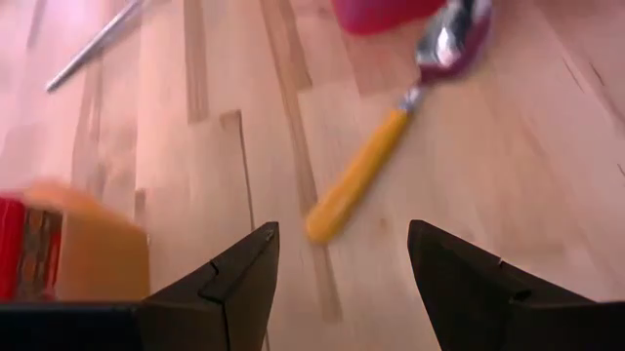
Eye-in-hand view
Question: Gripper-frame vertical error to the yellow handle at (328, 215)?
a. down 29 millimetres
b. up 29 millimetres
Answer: a

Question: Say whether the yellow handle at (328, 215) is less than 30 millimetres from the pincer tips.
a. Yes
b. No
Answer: b

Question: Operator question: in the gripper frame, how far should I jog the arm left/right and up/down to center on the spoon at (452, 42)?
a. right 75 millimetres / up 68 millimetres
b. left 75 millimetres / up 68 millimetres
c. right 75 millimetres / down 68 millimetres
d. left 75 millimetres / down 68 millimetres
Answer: a

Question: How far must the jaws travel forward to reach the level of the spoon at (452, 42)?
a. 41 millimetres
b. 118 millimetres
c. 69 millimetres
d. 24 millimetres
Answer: b

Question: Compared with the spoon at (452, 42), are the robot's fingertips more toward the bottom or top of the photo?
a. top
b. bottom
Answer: b

